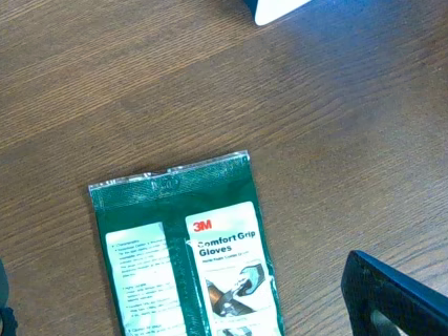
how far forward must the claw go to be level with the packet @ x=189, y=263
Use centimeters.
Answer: 14.4 cm
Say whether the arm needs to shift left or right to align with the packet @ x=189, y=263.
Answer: right
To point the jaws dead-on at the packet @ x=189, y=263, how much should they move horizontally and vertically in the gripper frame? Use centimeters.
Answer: right 1.0 cm, then down 13.7 cm
